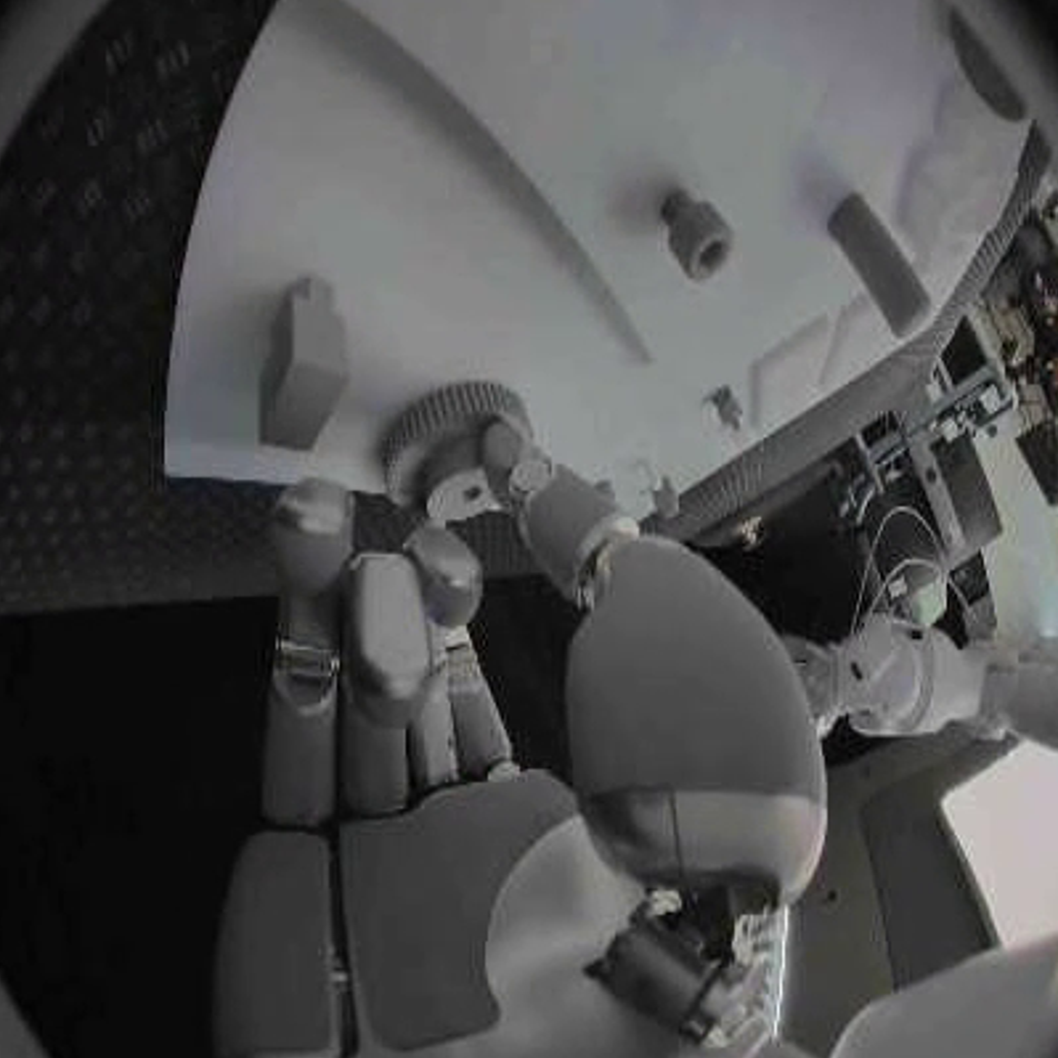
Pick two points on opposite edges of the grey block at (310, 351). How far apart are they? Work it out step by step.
Actual size ≈ 3.2 cm
Endpoints: (292, 450), (324, 283)
Apparent size = sqrt((324 - 292)^2 + (450 - 283)^2) = 170 px
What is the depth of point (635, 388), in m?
0.15
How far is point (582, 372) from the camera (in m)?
0.13
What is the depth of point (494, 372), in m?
0.12
